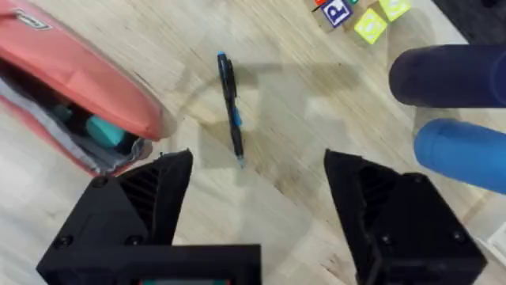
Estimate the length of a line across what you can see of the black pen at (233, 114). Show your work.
Real size ≈ 14.7 cm
Edges: (223, 52), (243, 167)
Size in pixels = √((243 - 223)² + (167 - 52)²) = 117 px
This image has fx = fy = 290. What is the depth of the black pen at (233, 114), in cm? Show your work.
Distance from the camera = focal length × real size / size in pixels = 290 × 14.7 / 117 = 36.4 cm
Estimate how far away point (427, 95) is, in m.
0.33
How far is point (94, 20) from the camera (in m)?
0.33
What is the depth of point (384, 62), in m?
0.38
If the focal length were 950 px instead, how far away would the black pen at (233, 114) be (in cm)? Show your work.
Distance from the camera = focal length × real size / size in pixels = 950 × 14.7 / 117 = 119.4 cm
